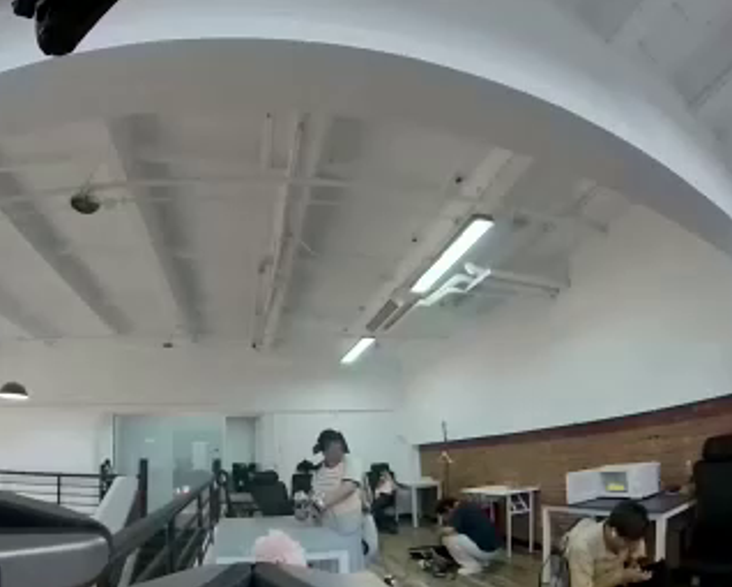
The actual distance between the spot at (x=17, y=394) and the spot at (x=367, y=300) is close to 530 cm.
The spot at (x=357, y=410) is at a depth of 607 cm.
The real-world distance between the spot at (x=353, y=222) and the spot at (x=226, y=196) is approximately 122 cm.
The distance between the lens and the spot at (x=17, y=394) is 316 cm.
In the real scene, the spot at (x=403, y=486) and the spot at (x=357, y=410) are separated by 155 cm, point to point.
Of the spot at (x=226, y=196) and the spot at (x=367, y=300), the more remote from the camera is the spot at (x=367, y=300).
